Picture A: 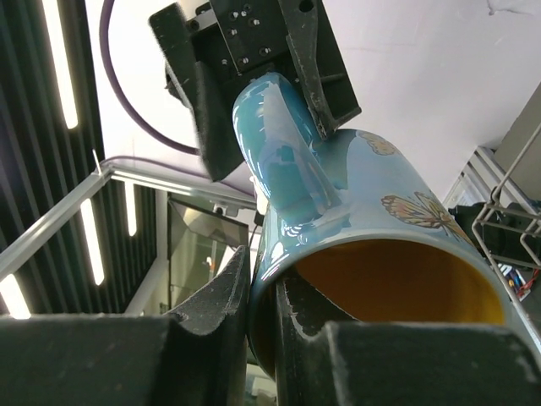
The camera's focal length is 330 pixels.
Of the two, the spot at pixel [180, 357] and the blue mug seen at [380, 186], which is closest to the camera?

the spot at pixel [180, 357]

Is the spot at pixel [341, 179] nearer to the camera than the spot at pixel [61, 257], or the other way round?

the spot at pixel [341, 179]

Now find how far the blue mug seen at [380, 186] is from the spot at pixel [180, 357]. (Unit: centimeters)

about 8.4 cm

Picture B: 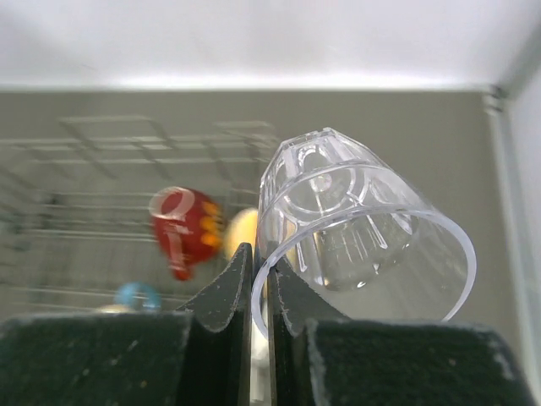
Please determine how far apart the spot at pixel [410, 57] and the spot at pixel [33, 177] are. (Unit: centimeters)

about 77.2 cm

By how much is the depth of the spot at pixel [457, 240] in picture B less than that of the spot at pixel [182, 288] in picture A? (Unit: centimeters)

448.6 cm

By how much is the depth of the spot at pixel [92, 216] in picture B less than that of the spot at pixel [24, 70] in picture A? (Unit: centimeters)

124.4 cm

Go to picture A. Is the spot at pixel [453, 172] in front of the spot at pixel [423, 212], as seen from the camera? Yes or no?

no

